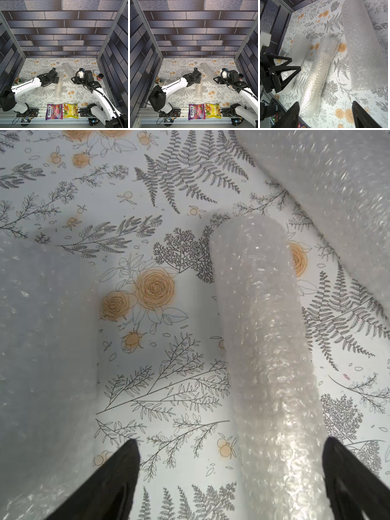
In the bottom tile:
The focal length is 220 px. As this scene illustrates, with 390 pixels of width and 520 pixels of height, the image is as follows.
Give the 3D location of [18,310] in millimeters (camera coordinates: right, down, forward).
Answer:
(-117, -9, 168)

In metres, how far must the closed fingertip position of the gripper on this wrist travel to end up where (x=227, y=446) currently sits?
0.127

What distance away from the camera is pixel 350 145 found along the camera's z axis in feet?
0.536

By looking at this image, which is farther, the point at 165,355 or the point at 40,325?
the point at 165,355

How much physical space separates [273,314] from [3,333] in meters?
0.182

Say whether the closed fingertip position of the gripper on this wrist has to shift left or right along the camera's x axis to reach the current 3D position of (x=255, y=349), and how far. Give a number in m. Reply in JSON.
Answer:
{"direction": "right", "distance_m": 0.030}

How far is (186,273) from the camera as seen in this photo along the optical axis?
9.25 inches

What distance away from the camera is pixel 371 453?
191 millimetres

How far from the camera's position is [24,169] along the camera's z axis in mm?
267

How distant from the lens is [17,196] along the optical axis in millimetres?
263

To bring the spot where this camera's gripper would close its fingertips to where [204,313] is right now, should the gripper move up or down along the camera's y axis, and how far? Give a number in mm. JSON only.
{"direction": "up", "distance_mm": 61}

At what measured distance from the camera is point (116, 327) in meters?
0.233

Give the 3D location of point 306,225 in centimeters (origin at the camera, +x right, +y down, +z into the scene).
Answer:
(12.8, -10.7, 23.2)

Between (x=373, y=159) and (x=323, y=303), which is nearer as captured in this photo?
(x=373, y=159)

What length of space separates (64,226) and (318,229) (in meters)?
0.276

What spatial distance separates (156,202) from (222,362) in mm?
179

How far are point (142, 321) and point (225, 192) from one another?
16.4cm

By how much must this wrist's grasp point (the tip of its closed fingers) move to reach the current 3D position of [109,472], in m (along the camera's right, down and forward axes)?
(-0.044, -0.002, -0.013)

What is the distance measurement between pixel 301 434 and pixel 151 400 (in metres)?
0.138

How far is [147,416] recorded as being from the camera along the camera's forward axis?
217 mm

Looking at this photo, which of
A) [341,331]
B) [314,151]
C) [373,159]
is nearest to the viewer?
[373,159]

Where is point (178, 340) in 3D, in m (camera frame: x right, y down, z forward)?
(-0.014, 0.015, 0.225)

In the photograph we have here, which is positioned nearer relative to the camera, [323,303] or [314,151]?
[314,151]

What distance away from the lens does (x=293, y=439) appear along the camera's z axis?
0.140 meters

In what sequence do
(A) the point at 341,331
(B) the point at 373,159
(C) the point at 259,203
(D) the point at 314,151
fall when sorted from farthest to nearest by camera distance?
(C) the point at 259,203, (A) the point at 341,331, (D) the point at 314,151, (B) the point at 373,159

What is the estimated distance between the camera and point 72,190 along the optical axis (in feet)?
0.852

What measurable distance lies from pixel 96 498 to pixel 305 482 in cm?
13.0
